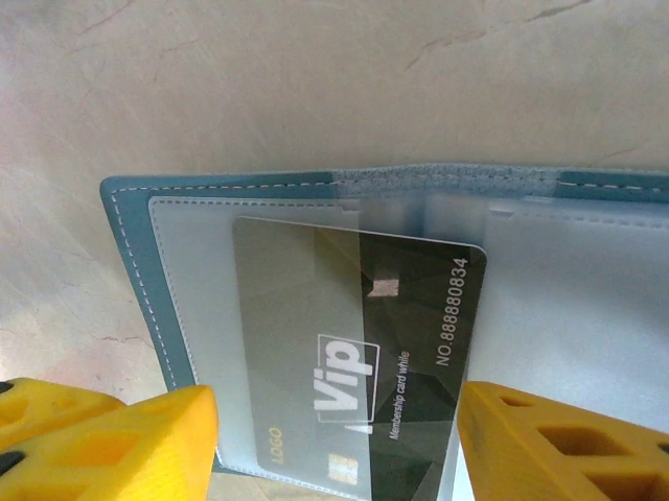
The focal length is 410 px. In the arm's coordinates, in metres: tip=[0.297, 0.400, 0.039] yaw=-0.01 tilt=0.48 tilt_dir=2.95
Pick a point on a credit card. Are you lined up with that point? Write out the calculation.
Credit card: pixel (359, 317)
Spot straight below the gripper: (355, 378)
Offset right in the picture ≈ 0.003 m
Offset up in the picture ≈ 0.019 m
Picture right, in the arm's axes = (cos(yaw), sin(yaw)) = (cos(-0.01), sin(-0.01)) = (1.000, -0.010)
Picture up, in the arm's axes = (-sin(yaw), cos(yaw)) = (0.010, 1.000)
Move = offset right × picture right + offset up × picture up = 0.003 × (1.000, -0.010) + 0.019 × (0.010, 1.000) = (0.003, 0.019) m
New position = tip + move = (0.297, 0.400) + (0.003, 0.019) = (0.300, 0.419) m
Distance to move = √(0.003² + 0.019²) = 0.019 m
Lined up (within 0.02 m)? 0.019 < 0.02, so yes
